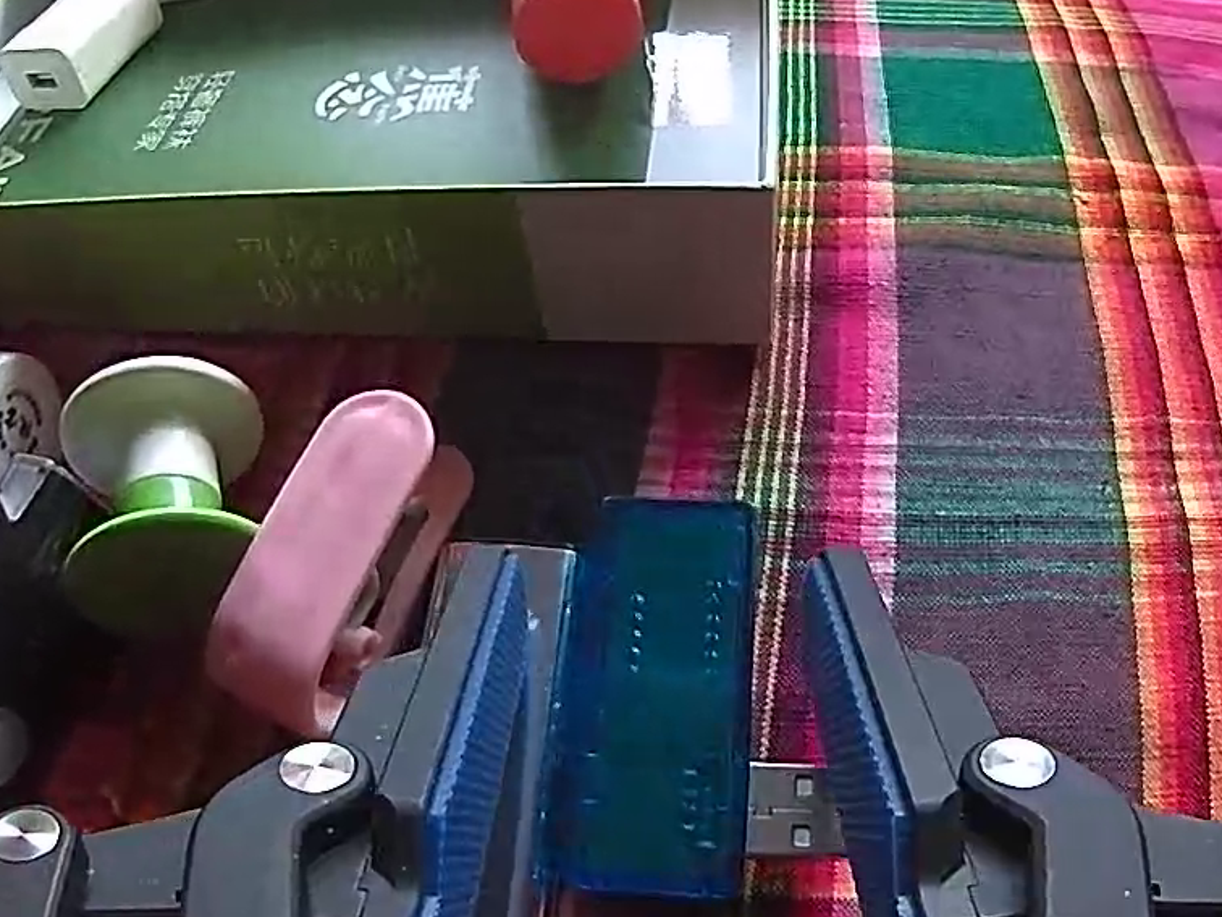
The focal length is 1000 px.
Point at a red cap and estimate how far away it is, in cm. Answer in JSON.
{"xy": [574, 4], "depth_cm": 19.8}
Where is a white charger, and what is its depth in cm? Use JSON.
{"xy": [80, 41], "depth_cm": 22.6}
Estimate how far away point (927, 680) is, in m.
0.09
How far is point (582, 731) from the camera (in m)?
0.12
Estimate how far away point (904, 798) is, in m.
0.07
